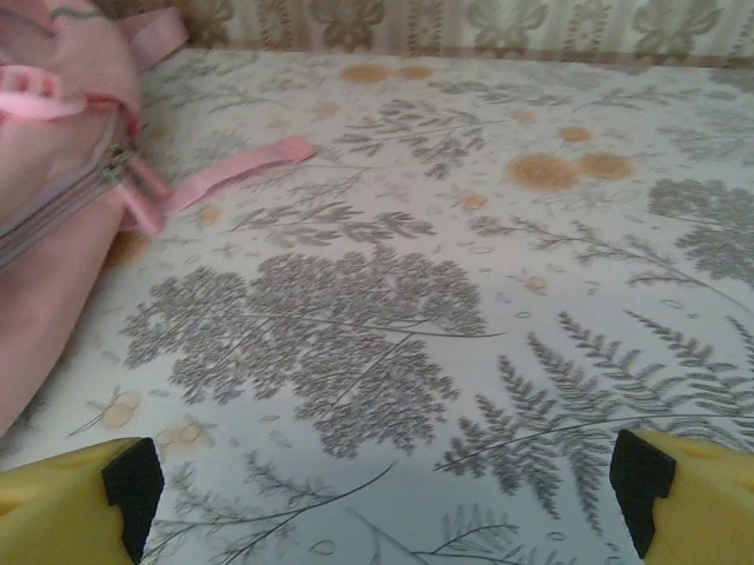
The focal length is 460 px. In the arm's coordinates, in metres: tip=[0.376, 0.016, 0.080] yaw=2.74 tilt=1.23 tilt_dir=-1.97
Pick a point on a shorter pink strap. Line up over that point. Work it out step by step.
Shorter pink strap: at (236, 171)
Where the gripper would land: (388, 551)
Error right in the image: about -0.084 m
Error up in the image: about 0.199 m
Image right, in the arm's axes = (cos(yaw), sin(yaw)) = (cos(2.74), sin(2.74)) = (-0.920, 0.391)
Image up, in the arm's axes = (-sin(yaw), cos(yaw)) = (-0.391, -0.920)
Move = error right * image right + error up * image up = -0.084 * (-0.920, 0.391) + 0.199 * (-0.391, -0.920) = (-0.001, -0.216) m
Target = tip + move = (0.376, 0.016) + (-0.001, -0.216) = (0.375, -0.200) m
Length of the move = sqrt((-0.001)^2 + (-0.216)^2) = 0.216 m
Lined up to begin with (within 0.02 m)? 0.216 >= 0.02, so no
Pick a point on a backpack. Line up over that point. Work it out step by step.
Backpack: at (52, 200)
Where the gripper would land: (388, 551)
Error right in the image: about -0.139 m
Error up in the image: about 0.122 m
Image right, in the arm's axes = (cos(yaw), sin(yaw)) = (cos(2.74), sin(2.74)) = (-0.920, 0.391)
Image up, in the arm's axes = (-sin(yaw), cos(yaw)) = (-0.391, -0.920)
Move = error right * image right + error up * image up = -0.139 * (-0.920, 0.391) + 0.122 * (-0.391, -0.920) = (0.080, -0.167) m
Target = tip + move = (0.376, 0.016) + (0.080, -0.167) = (0.456, -0.151) m
Length of the move = sqrt(0.080^2 + (-0.167)^2) = 0.185 m
Lined up to begin with (within 0.02 m)? 0.185 >= 0.02, so no
